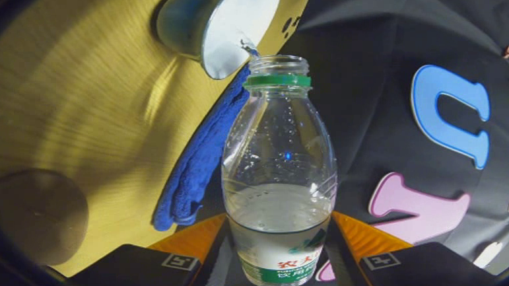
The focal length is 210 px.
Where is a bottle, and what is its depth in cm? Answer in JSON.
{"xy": [279, 162], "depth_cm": 10.1}
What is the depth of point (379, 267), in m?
0.065
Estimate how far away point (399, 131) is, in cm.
47.7
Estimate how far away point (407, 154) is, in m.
0.467
